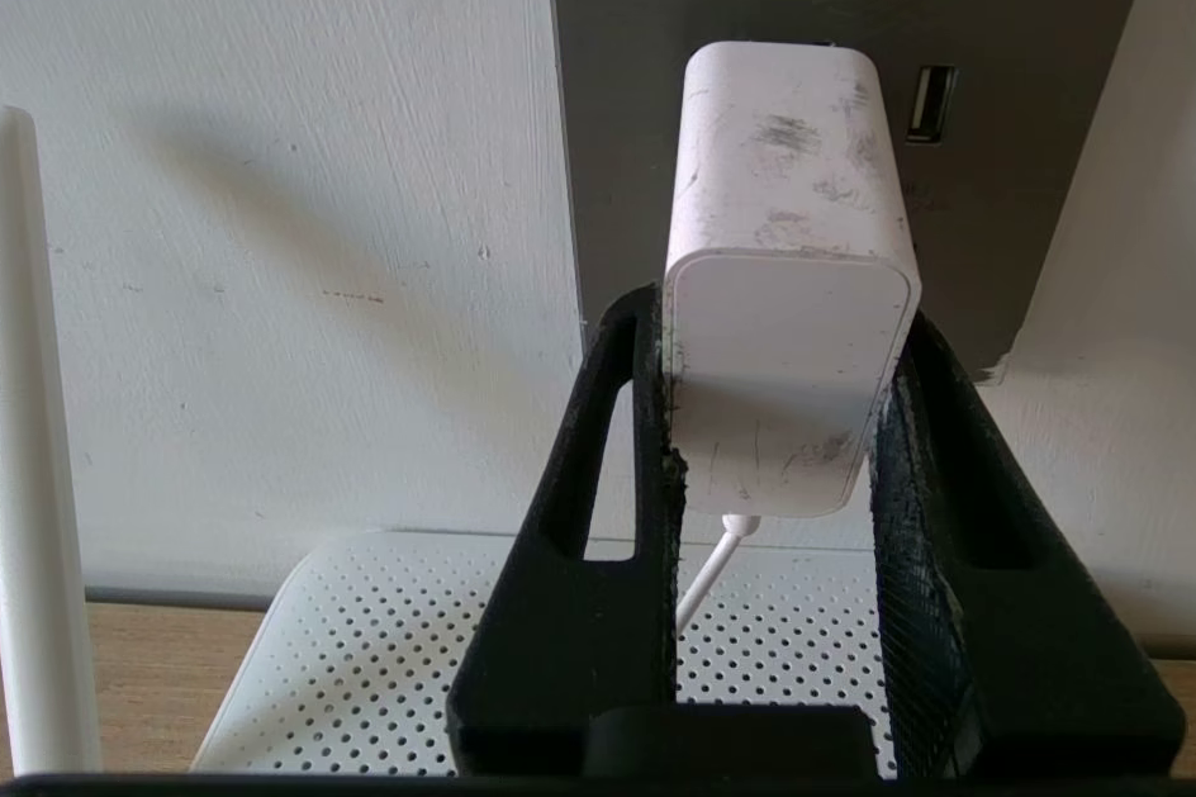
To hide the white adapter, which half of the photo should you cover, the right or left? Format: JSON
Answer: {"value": "right"}
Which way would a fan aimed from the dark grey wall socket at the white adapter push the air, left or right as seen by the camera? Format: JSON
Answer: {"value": "left"}
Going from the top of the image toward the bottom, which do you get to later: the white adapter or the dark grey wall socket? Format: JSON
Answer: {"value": "the white adapter"}
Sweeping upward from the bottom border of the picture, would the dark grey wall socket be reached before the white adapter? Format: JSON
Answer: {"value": "no"}
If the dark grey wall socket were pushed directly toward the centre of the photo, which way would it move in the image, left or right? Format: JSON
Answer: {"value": "left"}
